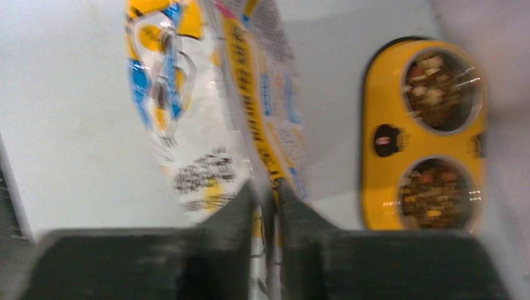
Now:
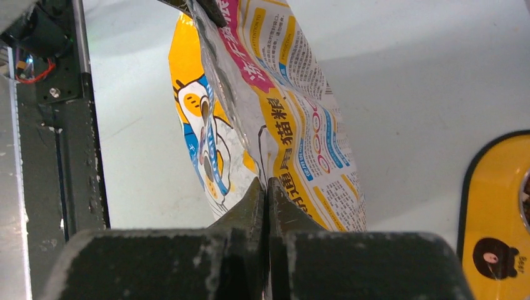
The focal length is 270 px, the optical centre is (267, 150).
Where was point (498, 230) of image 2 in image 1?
[388, 116]
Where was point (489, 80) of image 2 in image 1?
out of view
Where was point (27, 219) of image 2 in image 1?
out of view
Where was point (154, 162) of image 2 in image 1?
[53, 89]
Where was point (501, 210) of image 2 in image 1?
[389, 100]
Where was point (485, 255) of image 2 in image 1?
[381, 139]
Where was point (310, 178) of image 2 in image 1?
moved
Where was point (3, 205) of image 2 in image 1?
out of view
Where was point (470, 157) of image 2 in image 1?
[365, 63]
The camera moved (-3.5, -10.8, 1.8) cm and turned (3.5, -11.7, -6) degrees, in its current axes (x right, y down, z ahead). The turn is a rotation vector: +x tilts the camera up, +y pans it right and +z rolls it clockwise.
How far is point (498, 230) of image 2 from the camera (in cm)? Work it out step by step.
Same point in image 1: (388, 116)
Lens distortion: small
Corrected for the turn = (388, 116) rotated by (-3.5, 11.7, 6) degrees = (464, 147)
Disparity in y = 147 − 230 = -83 px
Pixels from centre = 147 − 150 = -3 px
Depth = (focal length × move down − pixels from centre × move ahead) / disparity = (270 × (-10.8) − (-3) × 1.8) / (-83) = (-2916 − (-5.4)) / (-83) = -2910.6 / (-83) = 35.1 cm
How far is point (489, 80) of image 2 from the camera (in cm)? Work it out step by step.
Same point in image 1: out of view, so can't triangulate
Depth ≈ 40.8 cm
